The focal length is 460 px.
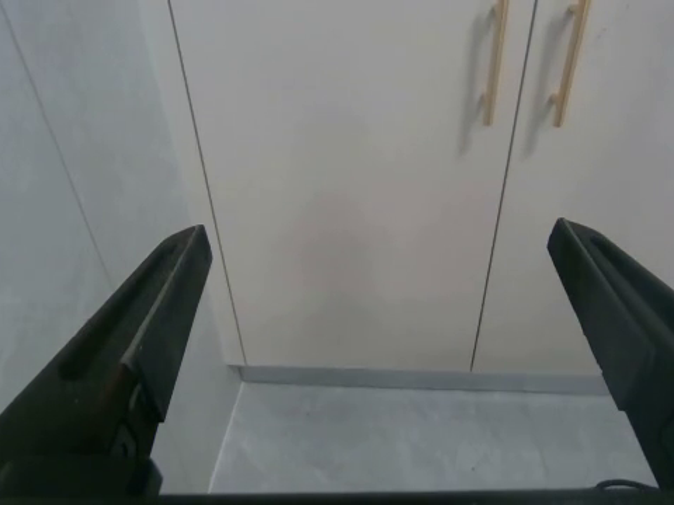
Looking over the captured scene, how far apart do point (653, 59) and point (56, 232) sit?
60.6cm

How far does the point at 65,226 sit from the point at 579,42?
51.7cm

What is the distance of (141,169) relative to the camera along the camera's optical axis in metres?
0.475

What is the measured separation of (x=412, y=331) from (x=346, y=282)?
144 mm

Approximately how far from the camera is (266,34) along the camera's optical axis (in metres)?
0.486

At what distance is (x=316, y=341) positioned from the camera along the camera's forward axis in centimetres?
73.6

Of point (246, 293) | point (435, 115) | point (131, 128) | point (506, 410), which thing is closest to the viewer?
point (131, 128)

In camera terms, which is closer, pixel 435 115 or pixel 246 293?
pixel 435 115

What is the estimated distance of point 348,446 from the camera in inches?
31.10

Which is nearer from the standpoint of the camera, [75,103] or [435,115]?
[75,103]

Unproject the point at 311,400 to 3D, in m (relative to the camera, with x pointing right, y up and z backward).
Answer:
(-0.050, -0.279, -0.861)

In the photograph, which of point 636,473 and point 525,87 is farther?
point 636,473

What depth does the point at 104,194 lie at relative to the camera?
417 millimetres

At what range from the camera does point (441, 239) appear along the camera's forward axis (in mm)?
620

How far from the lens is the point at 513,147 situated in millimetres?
546

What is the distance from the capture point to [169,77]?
51.3cm

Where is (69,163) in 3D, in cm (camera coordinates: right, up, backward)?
(-21.4, 7.1, -37.2)

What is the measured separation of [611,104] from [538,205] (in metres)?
0.141

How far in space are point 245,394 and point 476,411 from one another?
431mm

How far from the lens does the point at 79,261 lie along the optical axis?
0.389m

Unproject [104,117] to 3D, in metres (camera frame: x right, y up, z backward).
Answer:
(-0.208, 0.121, -0.414)

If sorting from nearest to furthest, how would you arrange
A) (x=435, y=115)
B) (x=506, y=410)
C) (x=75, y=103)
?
(x=75, y=103) → (x=435, y=115) → (x=506, y=410)

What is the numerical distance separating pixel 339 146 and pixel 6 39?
328mm
